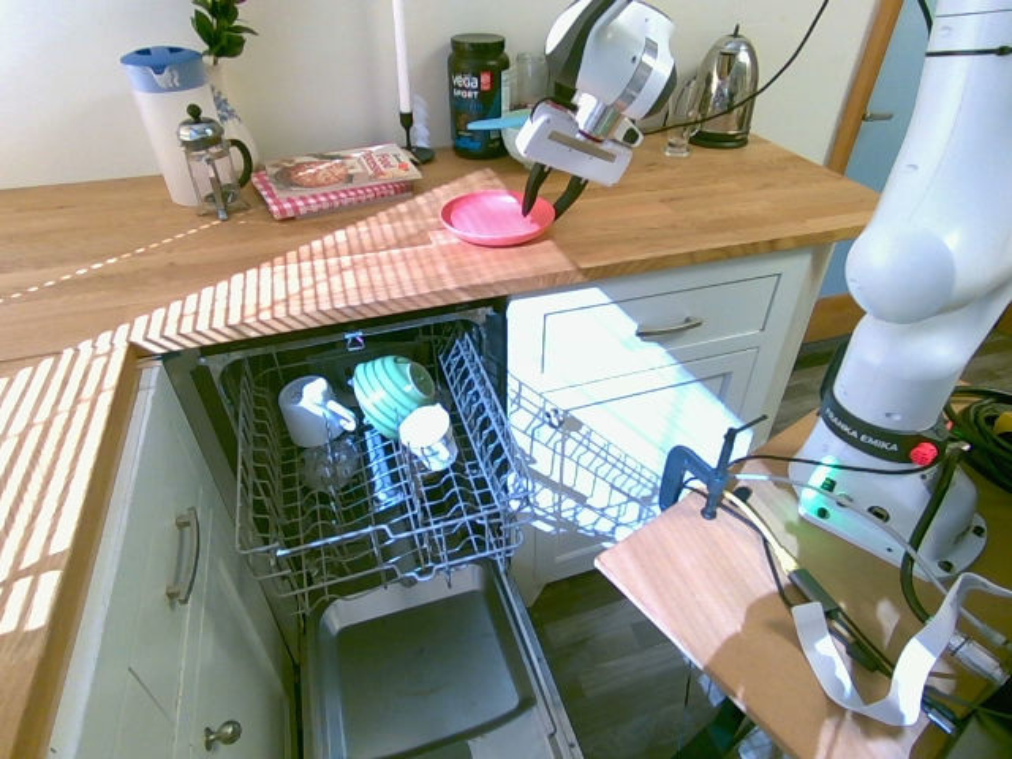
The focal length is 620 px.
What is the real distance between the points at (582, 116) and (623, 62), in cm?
13.9
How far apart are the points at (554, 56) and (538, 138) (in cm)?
14.7
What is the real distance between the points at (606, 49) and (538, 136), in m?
0.175
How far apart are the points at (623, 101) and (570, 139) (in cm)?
14.1
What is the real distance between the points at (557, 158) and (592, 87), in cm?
16.0
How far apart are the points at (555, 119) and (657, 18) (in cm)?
18.5
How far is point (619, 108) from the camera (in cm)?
84.9
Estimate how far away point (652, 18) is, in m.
0.838
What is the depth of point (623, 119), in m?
0.941
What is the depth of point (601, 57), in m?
0.790
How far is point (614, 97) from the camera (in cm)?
82.8
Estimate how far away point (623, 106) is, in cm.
84.1
